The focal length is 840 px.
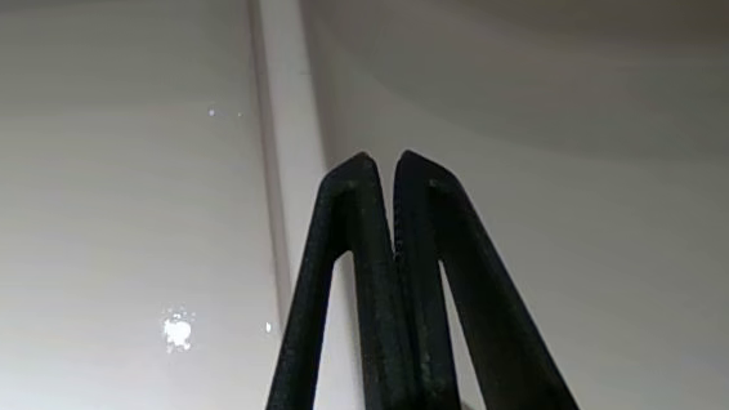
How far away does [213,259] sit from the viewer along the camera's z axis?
0.318 m

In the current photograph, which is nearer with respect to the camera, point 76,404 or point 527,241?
point 76,404

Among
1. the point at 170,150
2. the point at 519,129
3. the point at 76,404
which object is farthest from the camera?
the point at 519,129

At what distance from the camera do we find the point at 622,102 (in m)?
0.459

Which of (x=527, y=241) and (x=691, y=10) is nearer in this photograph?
(x=527, y=241)

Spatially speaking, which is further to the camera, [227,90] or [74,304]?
[227,90]

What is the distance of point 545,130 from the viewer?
43.7 cm

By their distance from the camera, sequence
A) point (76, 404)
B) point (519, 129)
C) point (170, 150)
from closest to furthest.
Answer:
point (76, 404), point (170, 150), point (519, 129)

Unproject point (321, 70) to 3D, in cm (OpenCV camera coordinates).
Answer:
(-1.7, -5.2, 32.3)

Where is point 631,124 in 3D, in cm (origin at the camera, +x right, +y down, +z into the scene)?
(14.0, -4.2, 45.0)

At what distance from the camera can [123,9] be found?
413 mm

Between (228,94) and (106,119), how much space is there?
55 millimetres

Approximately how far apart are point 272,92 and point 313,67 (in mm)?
22

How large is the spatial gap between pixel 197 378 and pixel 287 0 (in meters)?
0.147

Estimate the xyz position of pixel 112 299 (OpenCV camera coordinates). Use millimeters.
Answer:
(-95, 35, 306)

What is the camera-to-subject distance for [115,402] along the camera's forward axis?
280mm

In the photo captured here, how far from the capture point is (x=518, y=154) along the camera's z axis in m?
0.422

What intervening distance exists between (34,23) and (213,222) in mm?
161

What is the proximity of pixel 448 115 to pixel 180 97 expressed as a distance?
131 mm

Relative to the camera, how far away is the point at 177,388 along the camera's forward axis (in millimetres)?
284

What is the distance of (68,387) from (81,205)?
0.082 meters

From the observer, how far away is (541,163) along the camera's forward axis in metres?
0.424

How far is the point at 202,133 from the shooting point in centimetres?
36.0
